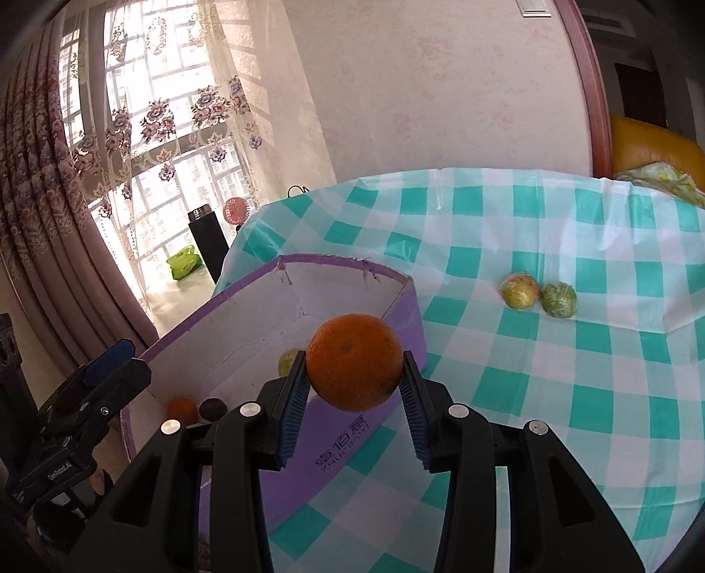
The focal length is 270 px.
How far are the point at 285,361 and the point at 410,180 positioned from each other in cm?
41.4

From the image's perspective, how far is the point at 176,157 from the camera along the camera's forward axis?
0.810 meters

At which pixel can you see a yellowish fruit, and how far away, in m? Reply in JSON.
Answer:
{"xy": [520, 289], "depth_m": 0.336}

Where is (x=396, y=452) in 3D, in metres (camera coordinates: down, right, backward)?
(0.157, 0.041, -0.230)

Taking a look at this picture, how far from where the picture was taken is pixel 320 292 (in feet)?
1.347

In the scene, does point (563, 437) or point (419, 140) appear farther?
point (419, 140)

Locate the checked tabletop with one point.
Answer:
(595, 396)

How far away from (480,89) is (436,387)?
0.869 meters

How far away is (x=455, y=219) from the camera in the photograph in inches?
17.81

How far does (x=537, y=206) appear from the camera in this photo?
0.355 meters

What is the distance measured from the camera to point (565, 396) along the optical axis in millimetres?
210

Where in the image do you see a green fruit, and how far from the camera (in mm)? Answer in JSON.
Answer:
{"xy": [558, 299], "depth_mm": 295}

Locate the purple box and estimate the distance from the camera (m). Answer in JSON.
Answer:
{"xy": [343, 459], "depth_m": 0.224}

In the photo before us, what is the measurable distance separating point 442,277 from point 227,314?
35.3cm

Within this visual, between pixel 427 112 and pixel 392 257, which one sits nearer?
pixel 392 257

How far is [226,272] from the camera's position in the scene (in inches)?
15.93

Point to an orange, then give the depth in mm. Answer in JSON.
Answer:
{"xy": [354, 362], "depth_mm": 99}

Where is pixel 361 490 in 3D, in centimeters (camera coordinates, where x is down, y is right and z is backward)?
(18.4, 0.7, -20.4)

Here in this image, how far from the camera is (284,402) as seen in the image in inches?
3.24

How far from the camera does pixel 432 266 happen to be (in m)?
0.459

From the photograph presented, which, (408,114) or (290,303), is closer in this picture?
(290,303)

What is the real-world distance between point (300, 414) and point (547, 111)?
86.9 centimetres
